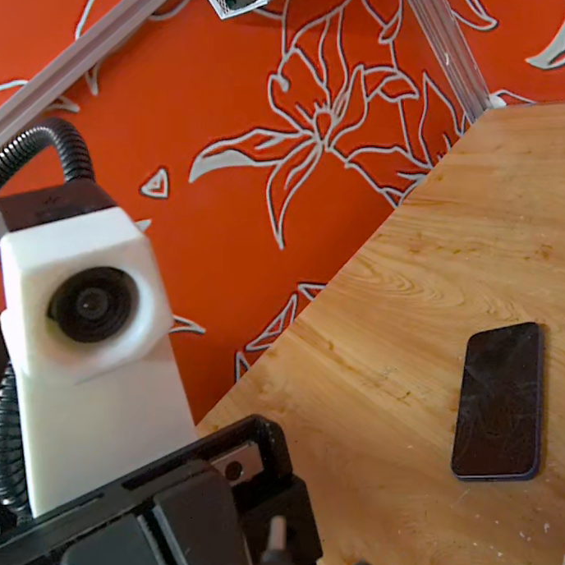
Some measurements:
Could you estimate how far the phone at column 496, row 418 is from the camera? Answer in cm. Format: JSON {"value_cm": 47.6}
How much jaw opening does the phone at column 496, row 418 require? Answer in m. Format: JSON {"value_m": 0.072}
